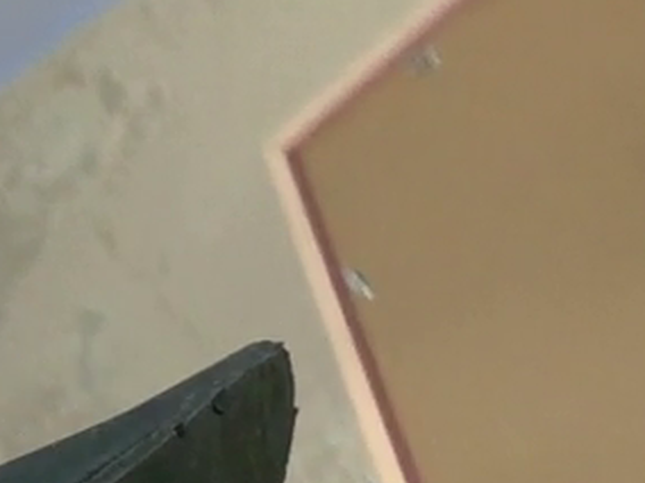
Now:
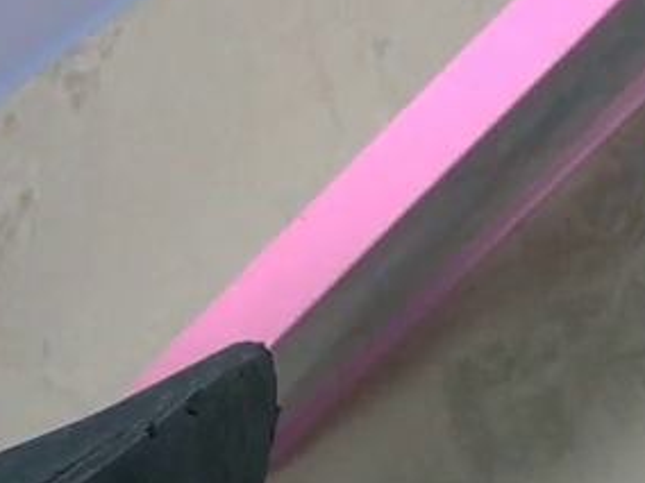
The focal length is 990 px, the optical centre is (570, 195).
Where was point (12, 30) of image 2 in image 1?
out of view
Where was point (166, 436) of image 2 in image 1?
on the gripper
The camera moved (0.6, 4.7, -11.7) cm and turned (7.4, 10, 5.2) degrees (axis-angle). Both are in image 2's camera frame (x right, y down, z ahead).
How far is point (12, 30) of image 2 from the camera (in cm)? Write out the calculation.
Match in image 1: out of view, so can't triangulate
Depth ≈ 77.9 cm
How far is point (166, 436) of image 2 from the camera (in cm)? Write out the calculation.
Match in image 1: it moves with the camera, so can't triangulate
Depth ≈ 10.7 cm
